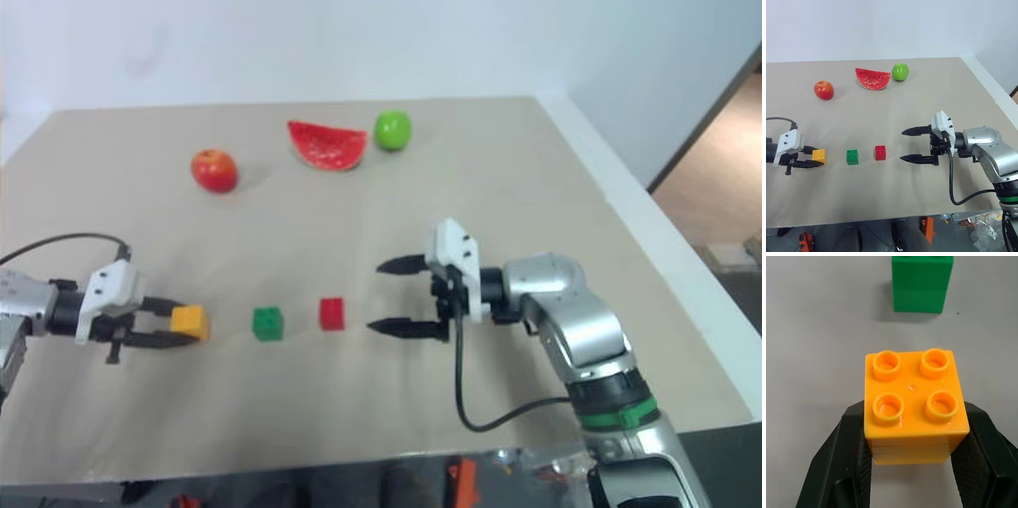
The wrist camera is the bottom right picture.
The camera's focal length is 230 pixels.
Query: In the real world, how wide is the orange-yellow cube at (914, 403)? [mm] Number only.
Result: 32
Query: Please tell me the depth of the orange-yellow cube at (914, 403) as seen from the camera. [mm] Number only.
Result: 74
